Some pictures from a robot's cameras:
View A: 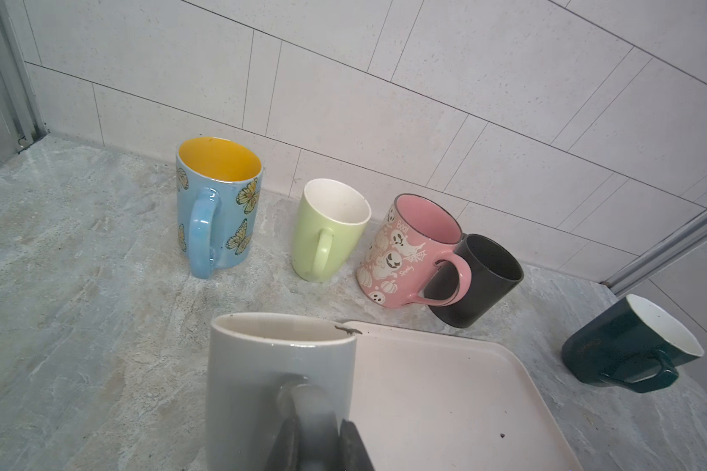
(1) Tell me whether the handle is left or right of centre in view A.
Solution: Left.
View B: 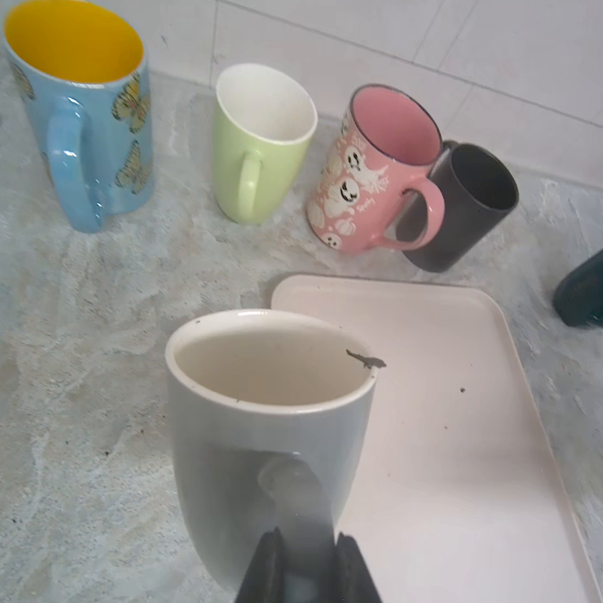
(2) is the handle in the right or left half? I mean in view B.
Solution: Left.
